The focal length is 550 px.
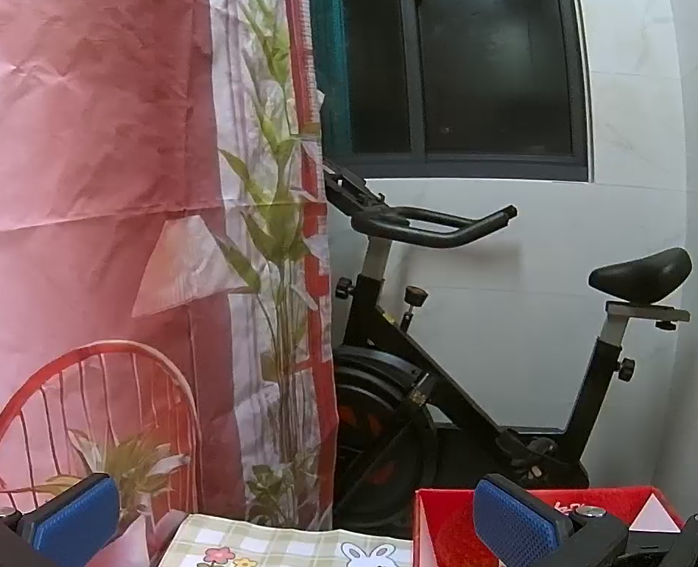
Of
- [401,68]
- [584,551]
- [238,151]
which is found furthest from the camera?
[401,68]

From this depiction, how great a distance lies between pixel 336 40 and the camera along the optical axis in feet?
5.70

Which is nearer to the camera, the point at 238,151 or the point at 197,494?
the point at 197,494

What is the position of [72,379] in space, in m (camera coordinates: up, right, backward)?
(-0.102, -0.305, -0.548)

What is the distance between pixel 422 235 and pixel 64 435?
0.73m

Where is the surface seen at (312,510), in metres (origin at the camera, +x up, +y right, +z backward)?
(-0.509, -0.077, -1.162)

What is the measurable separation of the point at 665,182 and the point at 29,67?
1.45m

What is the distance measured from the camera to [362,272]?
1.33 m

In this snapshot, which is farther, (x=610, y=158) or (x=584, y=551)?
(x=610, y=158)

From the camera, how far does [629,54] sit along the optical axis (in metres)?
1.28

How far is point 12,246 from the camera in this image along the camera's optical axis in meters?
0.47

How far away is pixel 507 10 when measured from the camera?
149.9 cm

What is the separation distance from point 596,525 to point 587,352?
58.95 inches

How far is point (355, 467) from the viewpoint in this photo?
1.38 m

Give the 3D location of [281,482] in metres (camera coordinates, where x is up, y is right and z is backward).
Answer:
(-0.397, -0.132, -1.045)

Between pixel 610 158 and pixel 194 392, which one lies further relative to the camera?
pixel 610 158

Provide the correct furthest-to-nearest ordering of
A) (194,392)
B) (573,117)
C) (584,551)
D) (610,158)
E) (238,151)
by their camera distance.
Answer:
(573,117), (610,158), (238,151), (194,392), (584,551)

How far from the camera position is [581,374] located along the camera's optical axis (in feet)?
4.76

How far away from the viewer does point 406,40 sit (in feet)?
5.29

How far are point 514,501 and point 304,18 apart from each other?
117.9 cm

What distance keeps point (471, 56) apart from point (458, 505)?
54.43 inches

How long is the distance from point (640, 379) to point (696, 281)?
1.108ft

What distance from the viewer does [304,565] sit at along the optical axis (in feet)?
2.12
